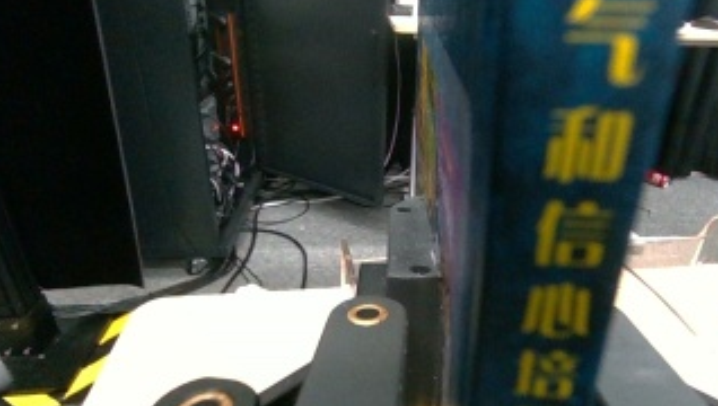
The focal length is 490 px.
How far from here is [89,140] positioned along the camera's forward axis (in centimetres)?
116.9

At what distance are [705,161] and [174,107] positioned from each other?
7.861 ft

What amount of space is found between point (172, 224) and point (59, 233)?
11.51 inches

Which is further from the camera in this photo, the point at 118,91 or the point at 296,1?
the point at 296,1

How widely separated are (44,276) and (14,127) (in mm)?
399

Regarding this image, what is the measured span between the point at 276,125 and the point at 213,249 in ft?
1.945

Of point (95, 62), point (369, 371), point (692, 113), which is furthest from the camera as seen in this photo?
point (692, 113)

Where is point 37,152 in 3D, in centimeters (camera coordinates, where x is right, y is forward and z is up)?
(-72.0, 115.9, 11.4)

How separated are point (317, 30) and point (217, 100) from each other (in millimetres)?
463

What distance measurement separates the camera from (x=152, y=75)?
50.23 inches

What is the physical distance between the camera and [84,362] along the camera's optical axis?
1.232m

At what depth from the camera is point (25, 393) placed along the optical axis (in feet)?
3.774

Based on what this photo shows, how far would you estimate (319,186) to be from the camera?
1.893m

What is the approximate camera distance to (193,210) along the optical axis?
147.0cm

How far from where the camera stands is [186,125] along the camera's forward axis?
1346 millimetres

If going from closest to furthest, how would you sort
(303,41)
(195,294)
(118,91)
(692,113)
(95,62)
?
(95,62) < (118,91) < (195,294) < (303,41) < (692,113)

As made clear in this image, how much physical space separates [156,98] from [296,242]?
69.2cm

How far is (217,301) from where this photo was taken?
450 mm

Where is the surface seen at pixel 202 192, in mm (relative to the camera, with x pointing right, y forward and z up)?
(-446, 1445, 28)

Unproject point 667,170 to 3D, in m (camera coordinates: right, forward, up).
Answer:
(1.502, 2.257, 0.160)

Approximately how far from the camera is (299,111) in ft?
5.914

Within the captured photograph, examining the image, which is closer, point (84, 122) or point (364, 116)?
point (84, 122)

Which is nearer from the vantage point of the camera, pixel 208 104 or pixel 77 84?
pixel 77 84
